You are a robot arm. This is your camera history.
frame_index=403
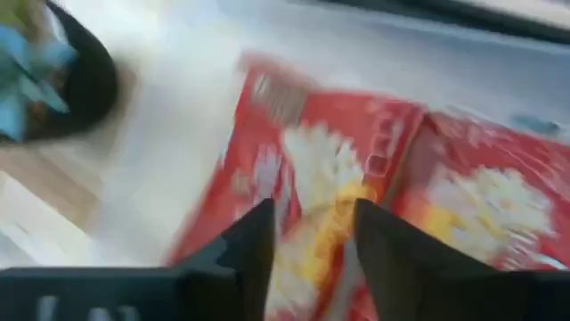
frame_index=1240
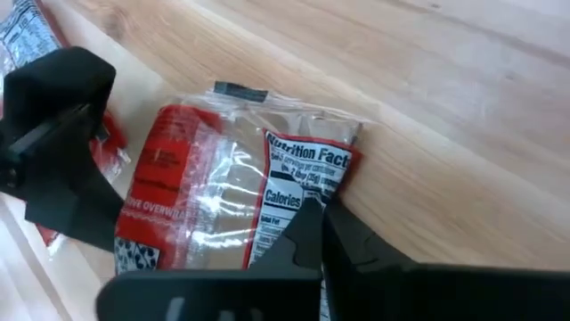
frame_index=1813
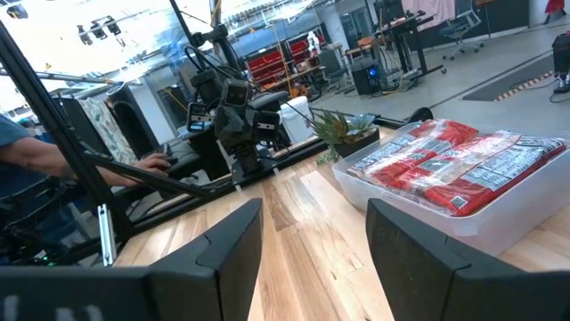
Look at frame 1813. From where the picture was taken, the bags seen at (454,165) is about 0.340 m away.
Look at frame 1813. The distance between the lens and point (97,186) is 0.686 m.
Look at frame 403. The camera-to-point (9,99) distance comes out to 0.168 m.
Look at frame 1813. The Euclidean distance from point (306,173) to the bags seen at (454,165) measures 0.372 m.
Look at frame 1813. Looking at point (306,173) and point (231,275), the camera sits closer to point (231,275).
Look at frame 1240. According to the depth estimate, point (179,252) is 0.116 m from the camera.
